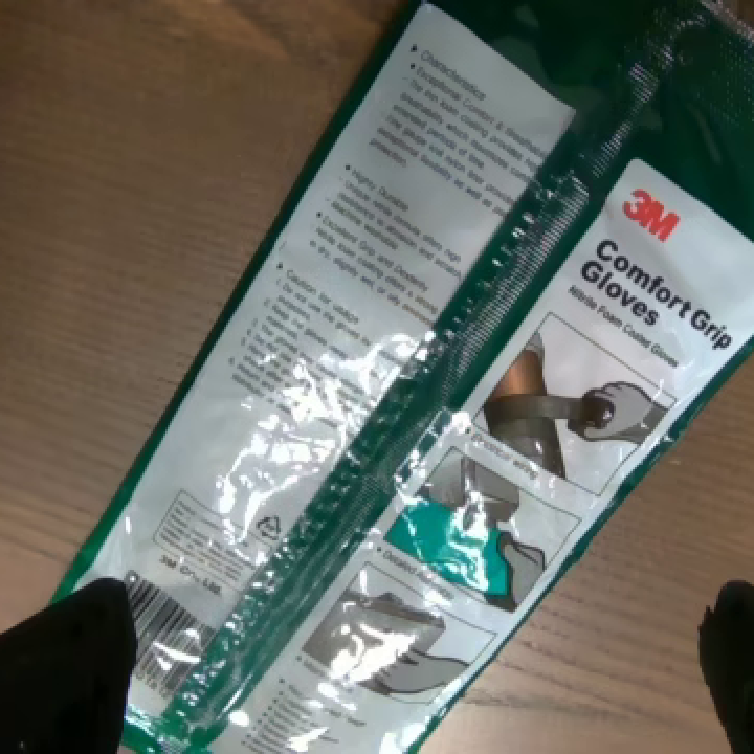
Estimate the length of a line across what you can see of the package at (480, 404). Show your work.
Physical size ~ 13.8 cm
Edges: (274, 226), (608, 515)
Apparent size = sqrt((608 - 274)**2 + (515 - 226)**2) = 442 px
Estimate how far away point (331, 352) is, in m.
0.207
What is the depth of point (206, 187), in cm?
19.9
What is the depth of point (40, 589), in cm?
24.0
